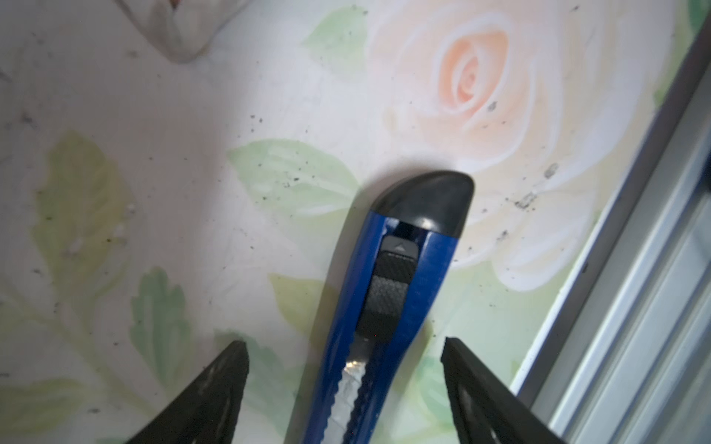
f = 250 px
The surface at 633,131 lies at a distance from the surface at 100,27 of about 19.8 cm.
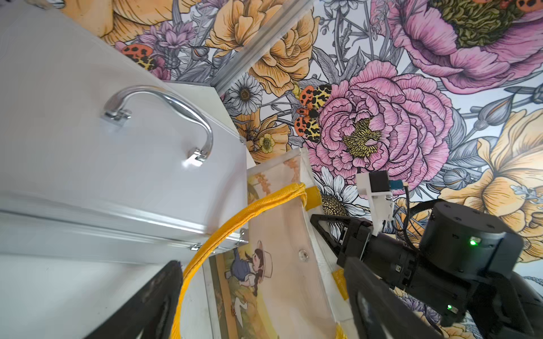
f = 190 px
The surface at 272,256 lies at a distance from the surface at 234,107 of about 54.3 cm.
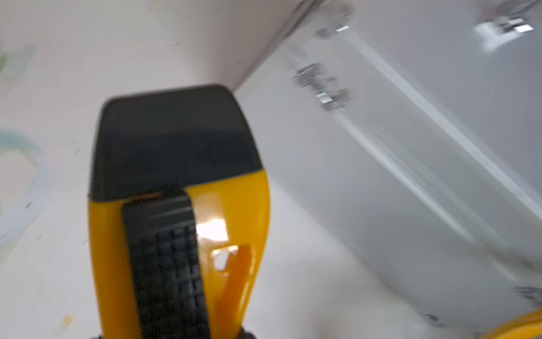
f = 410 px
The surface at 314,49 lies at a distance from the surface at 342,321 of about 22.2 cm.
